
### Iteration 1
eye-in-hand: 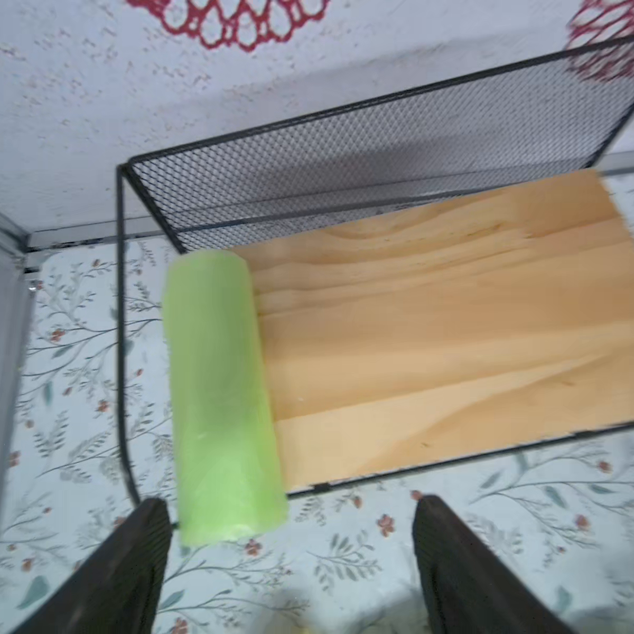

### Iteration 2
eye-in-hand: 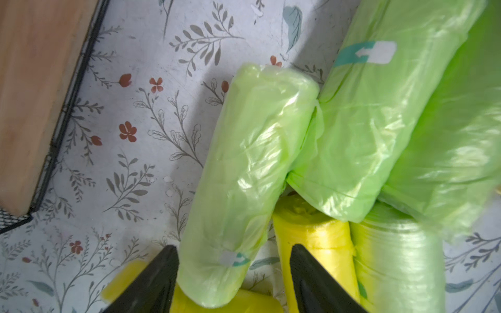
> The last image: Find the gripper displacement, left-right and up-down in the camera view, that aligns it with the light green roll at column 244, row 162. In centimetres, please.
0.3cm right and 4.2cm up, then it's aligned.
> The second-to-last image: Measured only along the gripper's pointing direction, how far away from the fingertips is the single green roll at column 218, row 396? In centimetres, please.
7.5cm along the approach axis.
